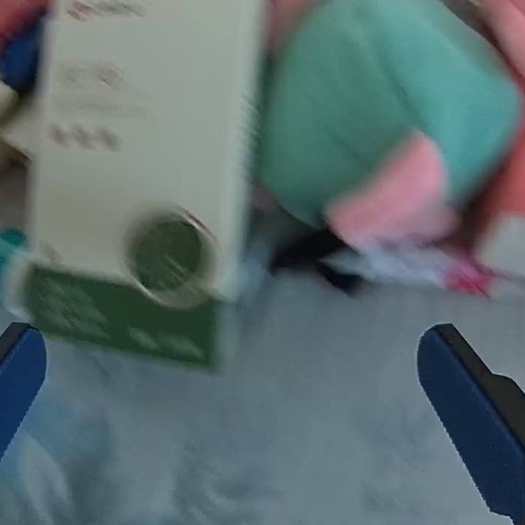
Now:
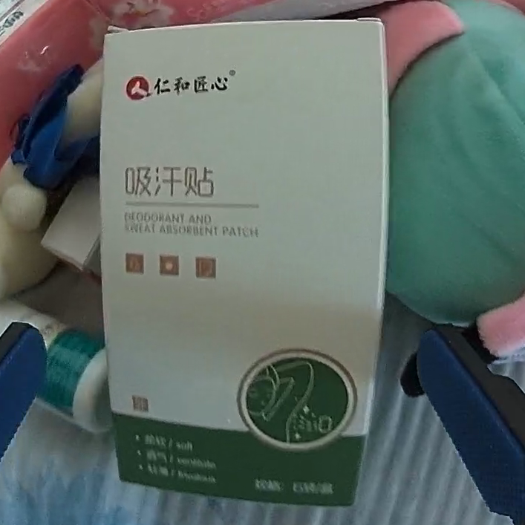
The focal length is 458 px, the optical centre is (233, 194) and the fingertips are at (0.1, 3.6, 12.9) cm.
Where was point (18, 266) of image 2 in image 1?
out of view
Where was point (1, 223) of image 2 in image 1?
out of view
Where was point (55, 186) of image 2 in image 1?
[21, 88]
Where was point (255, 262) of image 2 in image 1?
[145, 139]
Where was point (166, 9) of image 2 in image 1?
out of view
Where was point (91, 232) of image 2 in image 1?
[36, 120]
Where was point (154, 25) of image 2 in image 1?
out of view
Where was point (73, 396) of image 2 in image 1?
[3, 281]
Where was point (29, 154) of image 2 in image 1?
[1, 63]
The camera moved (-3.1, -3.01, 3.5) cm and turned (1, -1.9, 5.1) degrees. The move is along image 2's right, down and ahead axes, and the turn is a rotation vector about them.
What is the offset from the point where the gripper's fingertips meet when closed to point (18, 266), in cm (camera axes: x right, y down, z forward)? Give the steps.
Match in image 1: out of view, so can't triangulate
Depth ≈ 16.5 cm
Right of the camera ≈ -8.5 cm
Down from the camera ≈ 2.8 cm
From the fingertips = (right, down, depth) − fingertips = (-8.5, 2.8, 16.5) − (0.1, 3.6, 12.9) = (-8.6, -0.8, 3.6) cm
Is that point where the fingertips would close? no
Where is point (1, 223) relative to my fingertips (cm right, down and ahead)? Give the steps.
Match in image 1: out of view, so can't triangulate
Depth ≈ 16.3 cm
Right of the camera ≈ -9.1 cm
Down from the camera ≈ 1.2 cm
From the fingertips = (right, down, depth) − fingertips = (-9.1, 1.2, 16.3) − (0.1, 3.6, 12.9) = (-9.2, -2.4, 3.4) cm
Is that point where the fingertips would close? no
